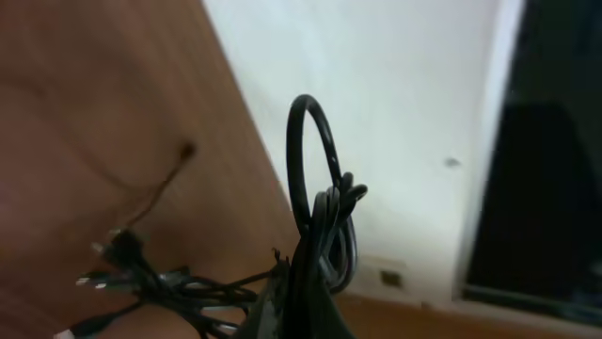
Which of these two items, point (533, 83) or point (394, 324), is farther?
point (394, 324)

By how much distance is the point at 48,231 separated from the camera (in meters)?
0.27

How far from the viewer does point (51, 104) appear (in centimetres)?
26.3

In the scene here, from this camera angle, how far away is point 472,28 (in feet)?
1.15

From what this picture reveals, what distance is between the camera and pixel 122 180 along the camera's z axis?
12.92 inches

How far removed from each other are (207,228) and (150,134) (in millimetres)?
167

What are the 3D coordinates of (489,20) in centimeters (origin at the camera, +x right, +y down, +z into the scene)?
(21.3, -17.0, 34.3)

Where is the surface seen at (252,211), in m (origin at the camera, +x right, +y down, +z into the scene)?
(-0.092, 0.077, 0.572)

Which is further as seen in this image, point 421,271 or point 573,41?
point 421,271

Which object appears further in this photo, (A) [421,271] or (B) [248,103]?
(A) [421,271]

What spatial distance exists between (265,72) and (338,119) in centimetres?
13.7

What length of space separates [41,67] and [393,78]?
38.9 centimetres

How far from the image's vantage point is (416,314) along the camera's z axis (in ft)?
2.85

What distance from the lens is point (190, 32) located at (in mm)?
408

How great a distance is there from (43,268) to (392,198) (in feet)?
1.72

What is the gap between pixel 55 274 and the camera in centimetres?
27.2

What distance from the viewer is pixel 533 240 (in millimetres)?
607
